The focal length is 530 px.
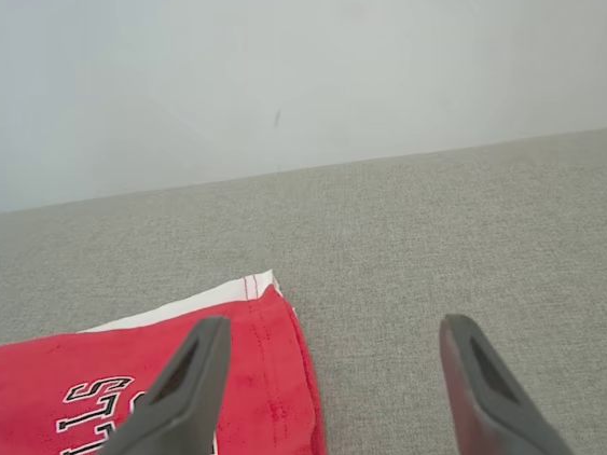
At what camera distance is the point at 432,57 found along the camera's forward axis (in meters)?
0.54

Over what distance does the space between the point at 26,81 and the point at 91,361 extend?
0.46m

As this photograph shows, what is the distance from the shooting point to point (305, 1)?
53.0 centimetres

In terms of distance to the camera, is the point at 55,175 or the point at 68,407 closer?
the point at 68,407

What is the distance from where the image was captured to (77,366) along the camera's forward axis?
0.780 feet

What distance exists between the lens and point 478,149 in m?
0.43

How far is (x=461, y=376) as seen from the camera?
8.4 cm

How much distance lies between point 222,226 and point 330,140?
0.871 feet

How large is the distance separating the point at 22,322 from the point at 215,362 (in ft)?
0.83

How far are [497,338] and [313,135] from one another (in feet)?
1.32

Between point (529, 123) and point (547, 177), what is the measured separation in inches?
9.51

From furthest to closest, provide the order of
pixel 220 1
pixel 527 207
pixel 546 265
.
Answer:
pixel 220 1
pixel 527 207
pixel 546 265

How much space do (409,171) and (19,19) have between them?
430mm

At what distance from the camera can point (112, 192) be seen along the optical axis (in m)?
0.65

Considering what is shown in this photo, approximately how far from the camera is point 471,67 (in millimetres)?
545

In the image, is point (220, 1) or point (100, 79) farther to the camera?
point (100, 79)

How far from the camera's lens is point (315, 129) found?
1.941 feet

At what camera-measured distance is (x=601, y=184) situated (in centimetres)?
33.2

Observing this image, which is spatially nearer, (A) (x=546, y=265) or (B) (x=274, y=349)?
(B) (x=274, y=349)

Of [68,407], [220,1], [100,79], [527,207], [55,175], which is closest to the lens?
[68,407]

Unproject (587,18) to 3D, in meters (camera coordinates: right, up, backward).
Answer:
(0.278, 0.205, -0.511)

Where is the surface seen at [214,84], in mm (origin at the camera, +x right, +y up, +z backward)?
(-93, 148, -578)

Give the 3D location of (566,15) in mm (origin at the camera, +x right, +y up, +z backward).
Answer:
(257, 208, -512)
